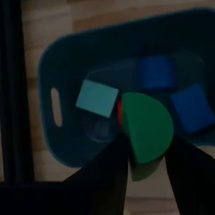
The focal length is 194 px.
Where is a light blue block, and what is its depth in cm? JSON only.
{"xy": [97, 98], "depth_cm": 18.5}
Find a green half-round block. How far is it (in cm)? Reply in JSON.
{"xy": [144, 128], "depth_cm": 8.4}
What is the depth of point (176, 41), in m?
0.174
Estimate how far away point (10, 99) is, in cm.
20.0
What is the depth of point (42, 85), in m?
0.155
